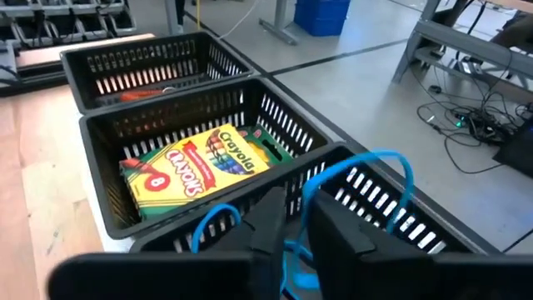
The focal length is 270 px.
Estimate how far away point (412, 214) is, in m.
0.170
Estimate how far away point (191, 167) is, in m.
0.212
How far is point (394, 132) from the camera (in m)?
1.934
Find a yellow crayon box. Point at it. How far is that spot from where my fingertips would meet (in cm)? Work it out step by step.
Where the fingertips would meet: pixel (293, 197), depth ≈ 10.9 cm
Yellow crayon box: pixel (189, 169), depth ≈ 21.1 cm
Ahead = object depth - fingertip depth = 21.1 - 10.9 = 10.2 cm
Right of the fingertips ≈ -7.2 cm
Down from the fingertips ≈ -0.4 cm
Distance = √(ahead² + right² + down²) = √(10.2² + (-7.2)² + (-0.4)²) = 12.5 cm
